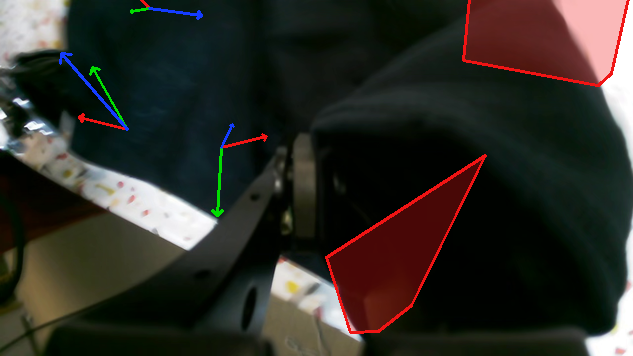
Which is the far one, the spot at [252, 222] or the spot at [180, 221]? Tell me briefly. It's the spot at [180, 221].
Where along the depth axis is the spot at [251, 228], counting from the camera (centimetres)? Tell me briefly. Close to 7.0 centimeters.
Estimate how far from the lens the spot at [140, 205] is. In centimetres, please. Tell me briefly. Its depth is about 30.3 centimeters.
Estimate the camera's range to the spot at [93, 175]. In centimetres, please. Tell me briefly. I'd estimate 31.8 centimeters.
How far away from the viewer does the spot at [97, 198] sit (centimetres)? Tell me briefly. Roughly 32.3 centimeters from the viewpoint.
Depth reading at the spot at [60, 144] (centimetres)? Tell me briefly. It's 32.2 centimeters away.
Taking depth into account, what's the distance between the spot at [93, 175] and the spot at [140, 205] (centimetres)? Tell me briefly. Looks like 7.6 centimeters.
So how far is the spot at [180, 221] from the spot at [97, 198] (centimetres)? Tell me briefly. Estimated: 12.6 centimeters.
